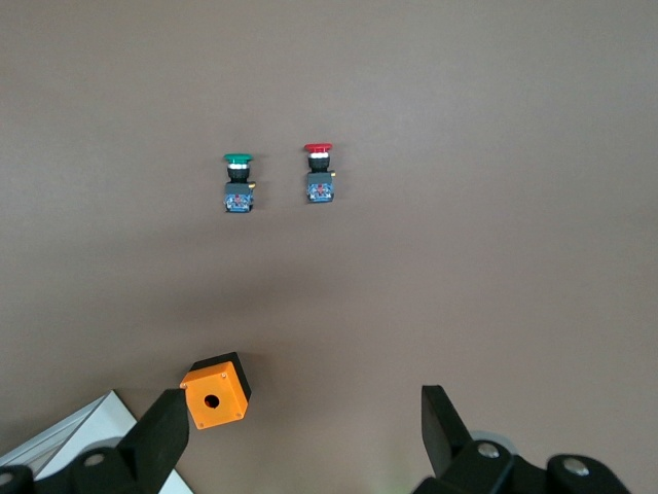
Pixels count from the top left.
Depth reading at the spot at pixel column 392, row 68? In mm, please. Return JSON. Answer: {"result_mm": 529}
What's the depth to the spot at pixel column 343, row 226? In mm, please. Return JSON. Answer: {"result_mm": 577}
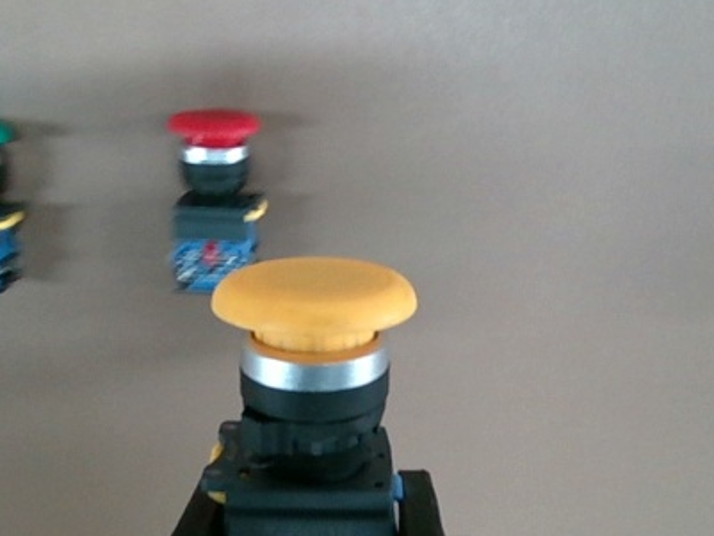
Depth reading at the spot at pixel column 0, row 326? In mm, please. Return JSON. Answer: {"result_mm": 345}
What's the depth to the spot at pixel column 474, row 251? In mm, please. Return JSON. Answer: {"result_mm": 335}
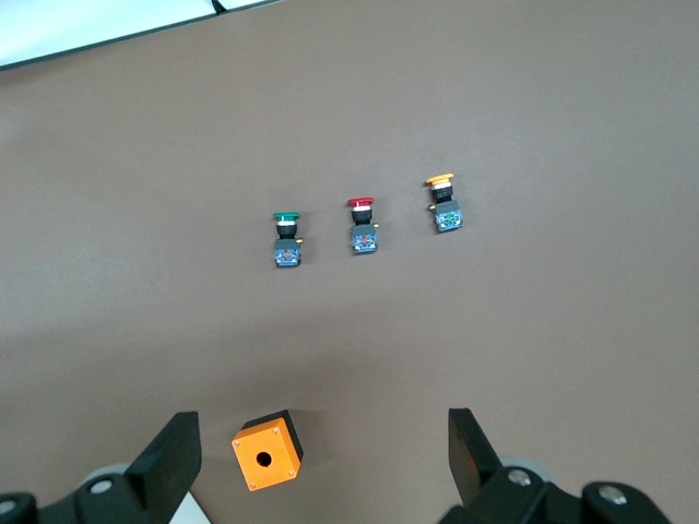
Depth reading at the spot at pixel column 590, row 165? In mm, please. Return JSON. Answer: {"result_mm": 598}
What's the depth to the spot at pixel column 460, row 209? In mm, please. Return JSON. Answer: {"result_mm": 614}
